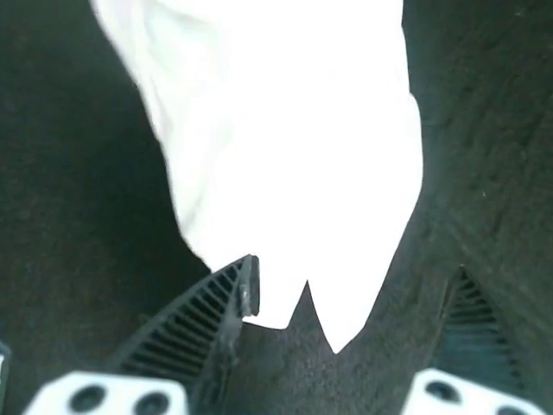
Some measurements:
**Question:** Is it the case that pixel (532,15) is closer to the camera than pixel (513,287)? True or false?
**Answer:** True

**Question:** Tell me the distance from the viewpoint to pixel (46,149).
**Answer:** 7.1 in

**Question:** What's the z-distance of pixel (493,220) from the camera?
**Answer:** 7.6 in

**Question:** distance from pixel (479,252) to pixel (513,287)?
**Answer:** 1.1 in

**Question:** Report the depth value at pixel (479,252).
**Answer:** 7.8 in

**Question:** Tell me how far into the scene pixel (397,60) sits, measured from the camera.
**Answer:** 6.8 in

